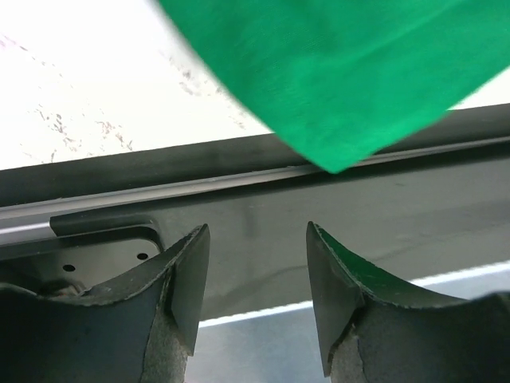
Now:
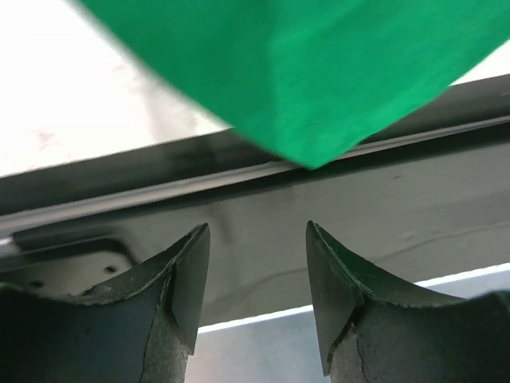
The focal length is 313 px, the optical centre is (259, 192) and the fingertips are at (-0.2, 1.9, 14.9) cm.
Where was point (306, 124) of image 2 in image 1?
[332, 134]
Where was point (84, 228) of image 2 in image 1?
[117, 217]
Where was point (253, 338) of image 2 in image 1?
[254, 333]
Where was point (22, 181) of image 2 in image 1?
[62, 170]
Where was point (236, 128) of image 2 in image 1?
[276, 134]
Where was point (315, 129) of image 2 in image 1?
[338, 139]
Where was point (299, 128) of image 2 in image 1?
[326, 137]
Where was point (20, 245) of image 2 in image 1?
[56, 230]
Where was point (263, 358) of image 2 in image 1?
[260, 354]
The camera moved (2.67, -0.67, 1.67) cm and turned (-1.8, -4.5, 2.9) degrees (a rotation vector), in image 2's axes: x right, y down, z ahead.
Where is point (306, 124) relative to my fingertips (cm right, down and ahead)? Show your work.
Same point in image 1: (332, 134)
Lens distortion: small
Without the rotation = (332, 134) rotated by (1.8, 4.5, -2.9) degrees = (356, 118)
Parallax in x = 356 - 306 = 50 px
Pixels from centre = 356 - 259 = 97 px
Depth = (focal length × move right - pixels from centre × move ahead) / parallax = (313 × 2.67 - 97 × 1.67) / 50 = (835.71 - 161.99) / 50 = 673.72 / 50 = 13.5 cm
Right of the camera = (x - centre x) × depth / focal length = (306 - 259) × 13.5 / 313 = 2.0 cm
Down from the camera = (y - centre y) × depth / focal length = (124 - 192) × 13.5 / 313 = -2.9 cm
From the fingertips = (right, down, depth) - fingertips = (2.0, -2.9, 13.5) - (-0.2, 1.9, 14.9) = (2.2, -4.8, -1.4) cm
Between the fingers? no
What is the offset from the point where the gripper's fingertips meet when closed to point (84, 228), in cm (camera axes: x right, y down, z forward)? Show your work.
Same point in image 1: (117, 217)
Lens distortion: small
Without the rotation = (117, 217) rotated by (1.8, 4.5, -2.9) degrees = (147, 213)
Parallax in x = 147 - 84 = 63 px
Pixels from centre = 147 - 259 = -112 px
Depth = (focal length × move right - pixels from centre × move ahead) / parallax = (313 × 2.67 - (-112) × 1.67) / 63 = (835.71 - (-187.04)) / 63 = 1022.75 / 63 = 16.2 cm
Right of the camera = (x - centre x) × depth / focal length = (84 - 259) × 16.2 / 313 = -9.1 cm
Down from the camera = (y - centre y) × depth / focal length = (228 - 192) × 16.2 / 313 = 1.9 cm
From the fingertips = (right, down, depth) - fingertips = (-9.1, 1.9, 16.2) - (-0.2, 1.9, 14.9) = (-8.9, 0.0, 1.3) cm
Between the fingers? no
